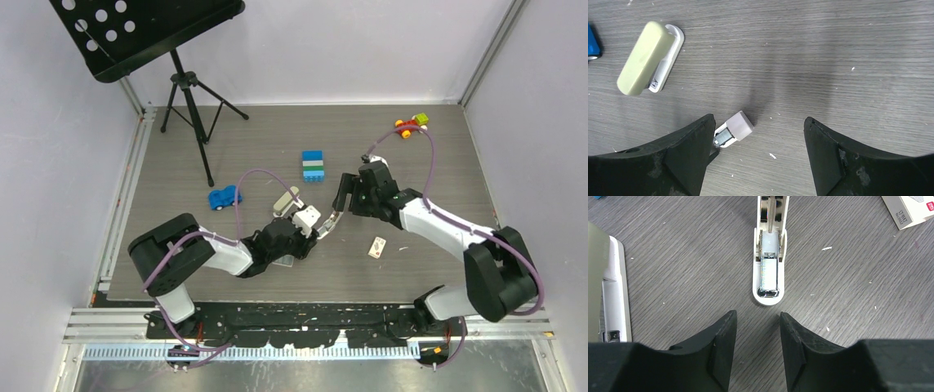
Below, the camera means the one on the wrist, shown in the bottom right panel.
From fingertips to the staples @ (768,273), what's the distance?
37 mm
